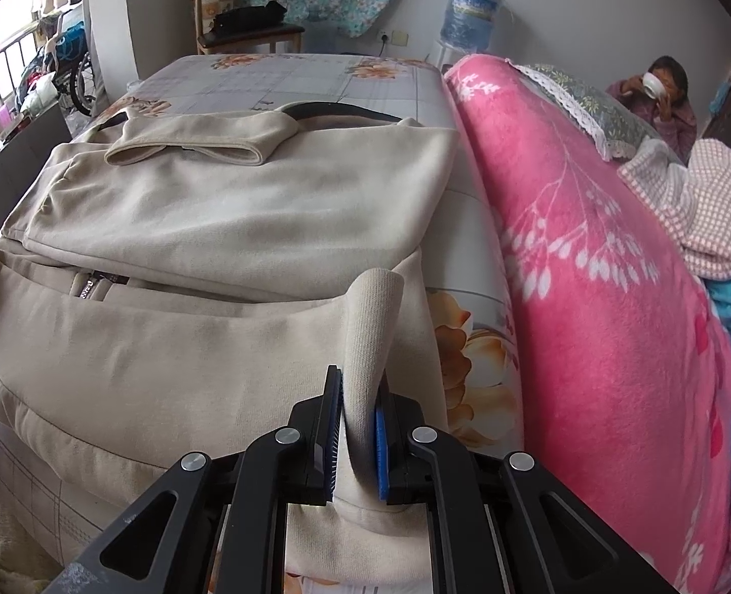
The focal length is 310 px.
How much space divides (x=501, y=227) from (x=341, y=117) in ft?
0.58

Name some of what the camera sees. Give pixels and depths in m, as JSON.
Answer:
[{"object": "sleeves", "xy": [372, 321], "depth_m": 0.111}]

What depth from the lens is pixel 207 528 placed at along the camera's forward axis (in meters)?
0.05

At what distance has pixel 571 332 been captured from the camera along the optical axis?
17.5cm

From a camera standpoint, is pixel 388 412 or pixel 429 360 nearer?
pixel 388 412

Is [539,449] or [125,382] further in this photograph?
[539,449]

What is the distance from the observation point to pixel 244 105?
12.43 inches

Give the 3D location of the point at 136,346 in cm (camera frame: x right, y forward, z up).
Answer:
(-12.9, 13.9, -2.8)

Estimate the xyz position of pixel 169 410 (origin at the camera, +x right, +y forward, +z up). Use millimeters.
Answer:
(-99, 128, -58)

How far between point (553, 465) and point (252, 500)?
171mm

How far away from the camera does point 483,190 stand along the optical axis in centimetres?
25.8

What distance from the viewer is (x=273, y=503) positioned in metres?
0.05

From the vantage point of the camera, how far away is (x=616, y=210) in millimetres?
243

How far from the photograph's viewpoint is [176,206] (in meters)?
0.19

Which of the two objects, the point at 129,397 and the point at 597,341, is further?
the point at 597,341

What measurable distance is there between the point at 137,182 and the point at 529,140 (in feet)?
1.33

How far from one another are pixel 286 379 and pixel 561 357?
0.554 ft

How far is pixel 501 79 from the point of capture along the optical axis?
1.245 ft
